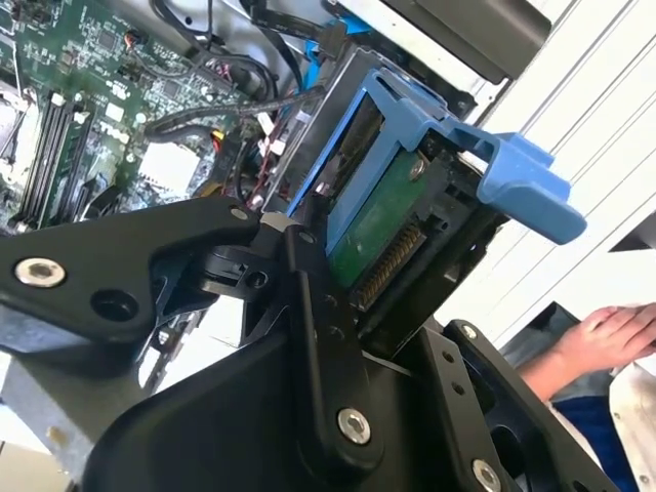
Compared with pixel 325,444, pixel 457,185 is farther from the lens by 1 in.
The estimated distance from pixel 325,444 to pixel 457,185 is 2 in.
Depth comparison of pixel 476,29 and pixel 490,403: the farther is pixel 476,29.
